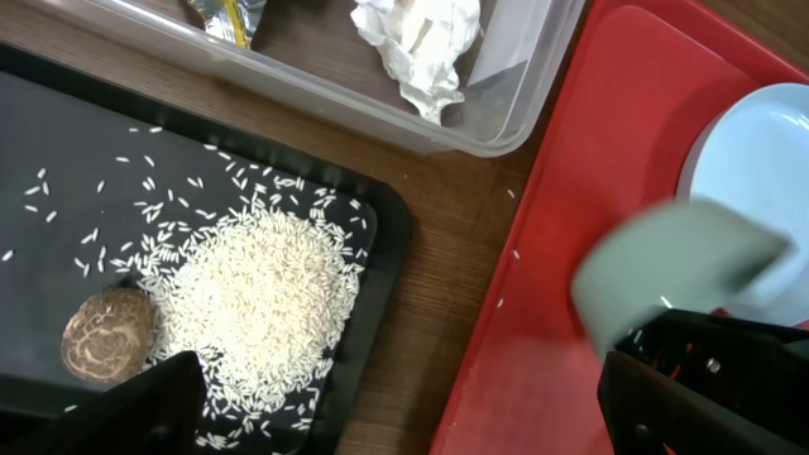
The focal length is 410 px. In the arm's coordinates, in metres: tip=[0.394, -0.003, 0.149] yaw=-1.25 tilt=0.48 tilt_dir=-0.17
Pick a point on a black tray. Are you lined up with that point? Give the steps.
Black tray: at (38, 397)
Where the gripper would land: (340, 275)
Offset right in the picture ≈ -0.157 m
Offset up in the picture ≈ -0.061 m
Picture right, in the arm's axes = (cos(yaw), sin(yaw)) = (cos(-1.25), sin(-1.25)) = (0.315, -0.949)
Picture up, in the arm's axes = (-sin(yaw), cos(yaw)) = (0.949, 0.315)
Move = offset right × picture right + offset up × picture up = -0.157 × (0.315, -0.949) + (-0.061) × (0.949, 0.315) = (-0.107, 0.130) m
Goal = tip + move = (0.394, -0.003) + (-0.107, 0.130) = (0.287, 0.127) m
Length of the move = √((-0.107)² + 0.130²) = 0.168 m
Lined up (within 0.02 m)? 0.168 ≥ 0.02, so no
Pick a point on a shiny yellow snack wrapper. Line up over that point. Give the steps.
Shiny yellow snack wrapper: at (234, 19)
Where the gripper would land: (340, 275)
Offset right in the picture ≈ -0.057 m
Offset up in the picture ≈ 0.136 m
Picture right, in the arm's axes = (cos(yaw), sin(yaw)) = (cos(-1.25), sin(-1.25)) = (0.315, -0.949)
Picture up, in the arm's axes = (-sin(yaw), cos(yaw)) = (0.949, 0.315)
Move = offset right × picture right + offset up × picture up = -0.057 × (0.315, -0.949) + 0.136 × (0.949, 0.315) = (0.111, 0.097) m
Goal = tip + move = (0.394, -0.003) + (0.111, 0.097) = (0.505, 0.094) m
Length of the move = √(0.111² + 0.097²) = 0.147 m
Lined up to begin with (within 0.02 m)? 0.147 ≥ 0.02, so no
